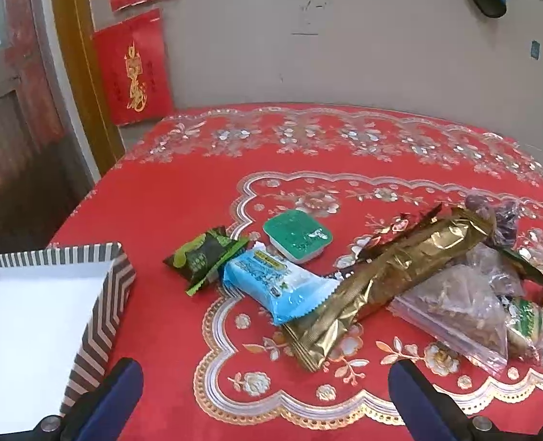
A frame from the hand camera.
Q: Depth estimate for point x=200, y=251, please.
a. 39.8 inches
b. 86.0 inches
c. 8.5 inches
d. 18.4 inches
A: c
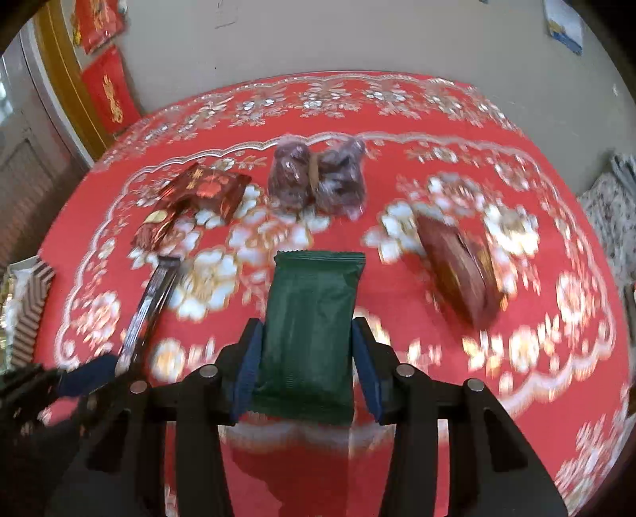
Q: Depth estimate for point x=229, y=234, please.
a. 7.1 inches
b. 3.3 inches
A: a
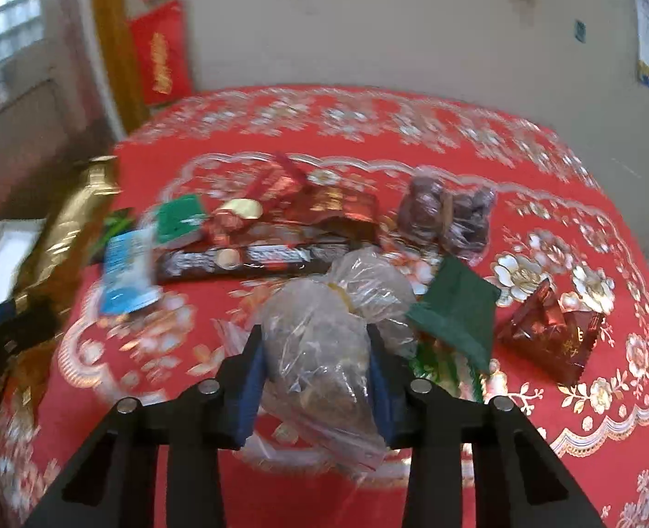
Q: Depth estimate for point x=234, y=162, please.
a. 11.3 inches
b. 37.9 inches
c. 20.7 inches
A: a
